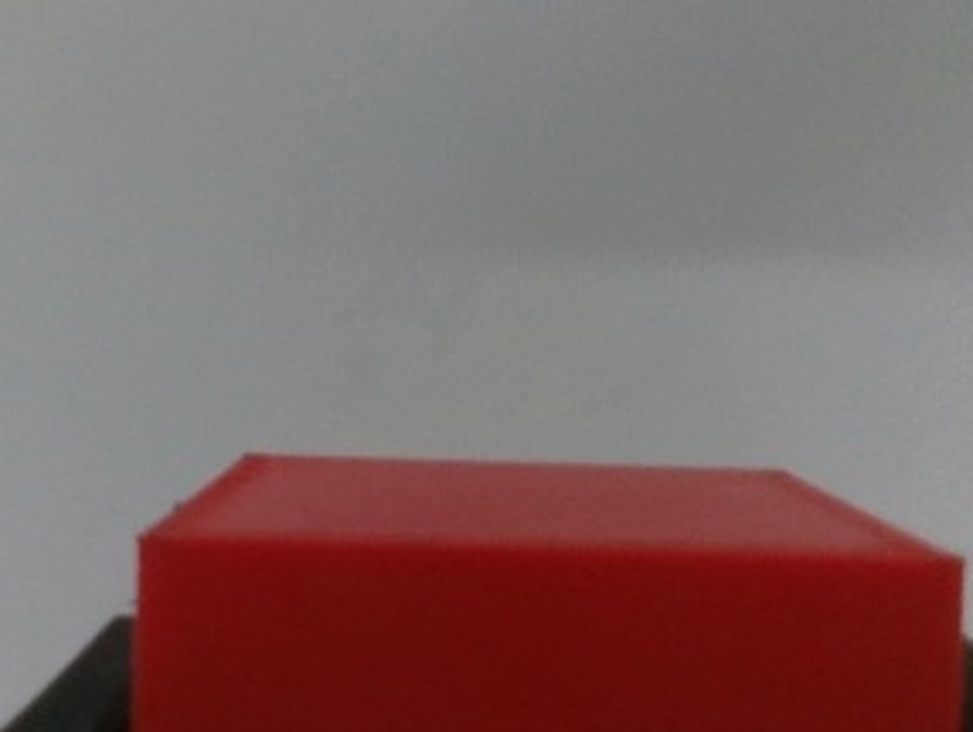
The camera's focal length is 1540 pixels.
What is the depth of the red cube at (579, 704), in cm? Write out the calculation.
Real size ≈ 5.3 cm
Endpoints: (134, 704), (961, 704)
Apparent size = 961 − 134 = 827 px
Distance = focal length × real size ÷ apparent size = 1540 × 5.3 ÷ 827 = 9.9 cm
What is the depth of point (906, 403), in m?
0.233
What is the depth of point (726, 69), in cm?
22.9
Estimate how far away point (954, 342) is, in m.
0.233
